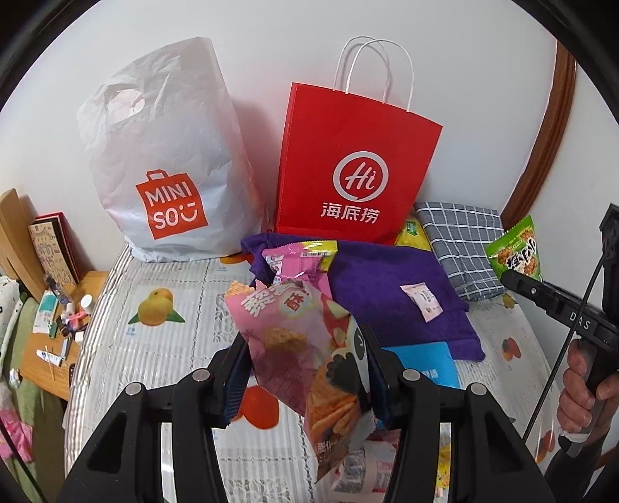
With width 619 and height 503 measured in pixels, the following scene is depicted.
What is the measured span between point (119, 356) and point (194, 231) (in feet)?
0.664

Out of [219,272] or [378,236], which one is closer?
[219,272]

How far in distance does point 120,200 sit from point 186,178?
12.1 centimetres

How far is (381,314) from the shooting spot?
34.2 cm

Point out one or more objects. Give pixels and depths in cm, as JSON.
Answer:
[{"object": "pink pack", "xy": [298, 349], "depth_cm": 8.7}, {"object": "bed", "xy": [163, 349], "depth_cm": 24.5}]

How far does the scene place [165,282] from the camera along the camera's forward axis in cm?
31.6

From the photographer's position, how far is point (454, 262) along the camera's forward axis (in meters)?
0.403

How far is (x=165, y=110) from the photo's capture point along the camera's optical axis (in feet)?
0.553

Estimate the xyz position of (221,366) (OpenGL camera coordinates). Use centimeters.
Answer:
(-3.1, -3.7, -8.1)

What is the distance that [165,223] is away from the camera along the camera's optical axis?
0.939 ft

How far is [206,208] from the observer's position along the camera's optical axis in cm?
28.7

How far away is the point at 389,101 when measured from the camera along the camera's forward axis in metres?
0.327

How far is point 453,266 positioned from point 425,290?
9.8 cm

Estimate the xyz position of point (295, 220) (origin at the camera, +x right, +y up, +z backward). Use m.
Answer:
(-0.014, 0.076, -0.373)

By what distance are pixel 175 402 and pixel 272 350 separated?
43 millimetres

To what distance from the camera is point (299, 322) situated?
3.60 inches

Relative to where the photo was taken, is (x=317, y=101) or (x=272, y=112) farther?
(x=272, y=112)

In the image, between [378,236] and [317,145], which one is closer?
[317,145]
